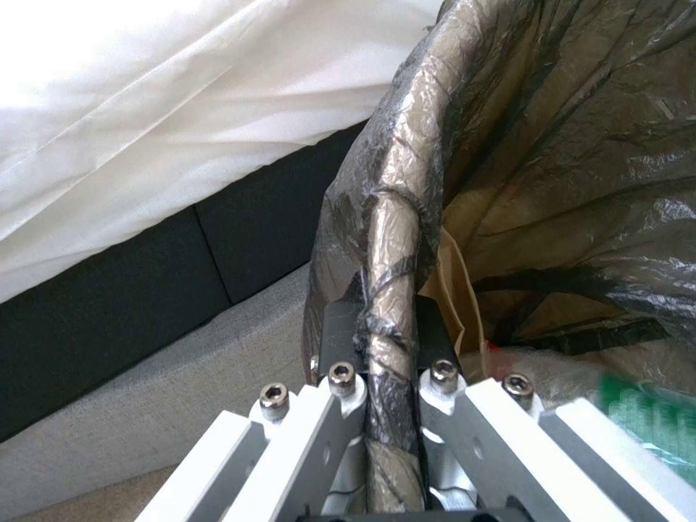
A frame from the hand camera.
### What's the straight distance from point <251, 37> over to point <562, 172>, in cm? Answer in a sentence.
The straight-line distance between point <251, 37> and point <562, 172> is 23.7 centimetres.

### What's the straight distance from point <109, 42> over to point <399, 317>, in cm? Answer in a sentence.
The straight-line distance between point <109, 42> and point <399, 317> is 24.4 centimetres.

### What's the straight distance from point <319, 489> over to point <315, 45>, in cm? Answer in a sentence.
The straight-line distance between point <319, 489> and point <315, 45> is 32.5 centimetres.

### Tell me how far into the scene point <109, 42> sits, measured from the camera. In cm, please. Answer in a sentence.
Looking through the camera, point <109, 42> is about 22.9 centimetres away.

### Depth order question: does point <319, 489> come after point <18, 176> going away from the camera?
Nope.

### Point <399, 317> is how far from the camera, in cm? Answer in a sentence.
From the viewpoint of this photo, point <399, 317> is 10.1 centimetres away.

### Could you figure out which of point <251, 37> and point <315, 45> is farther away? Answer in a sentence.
In terms of distance to the camera, between point <251, 37> and point <315, 45> the larger belongs to point <315, 45>.

